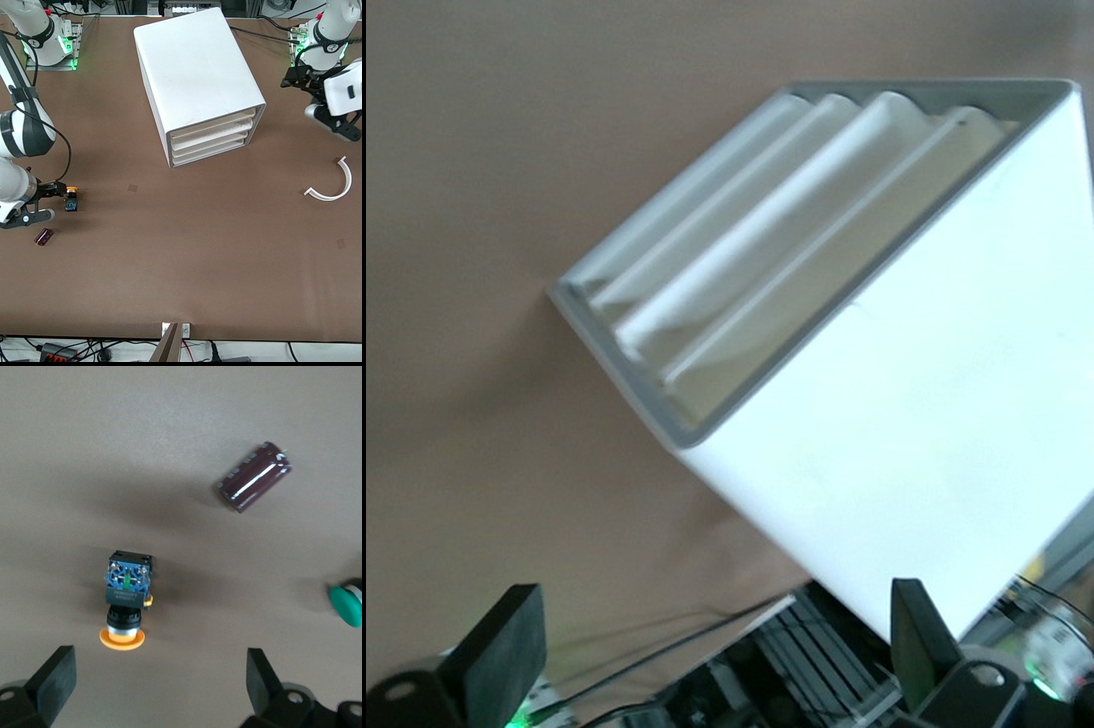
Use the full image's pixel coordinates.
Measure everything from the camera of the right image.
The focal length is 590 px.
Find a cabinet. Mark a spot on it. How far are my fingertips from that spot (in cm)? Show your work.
Where the fingertips would meet: at (720, 592), depth ≈ 16.4 cm
Cabinet: at (935, 394), depth ≈ 33.7 cm
Ahead = object depth - fingertip depth = 33.7 - 16.4 = 17.3 cm
Right of the fingertips ≈ 11.2 cm
Down from the fingertips ≈ -4.8 cm
Straight-line distance = √(ahead² + right² + down²) = √(17.3² + 11.2² + (-4.8)²) = 21.2 cm
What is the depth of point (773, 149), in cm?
44.8
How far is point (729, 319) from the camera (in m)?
0.328
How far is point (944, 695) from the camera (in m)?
0.100
